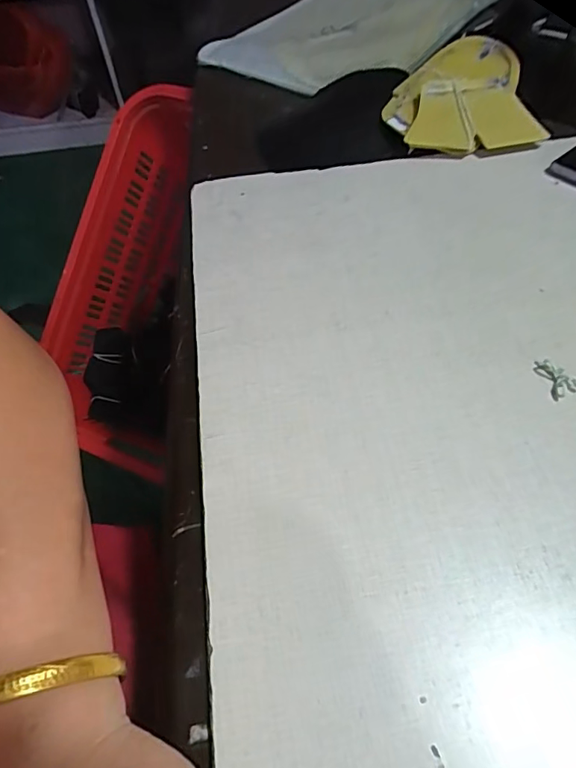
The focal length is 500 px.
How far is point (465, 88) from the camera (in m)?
0.421
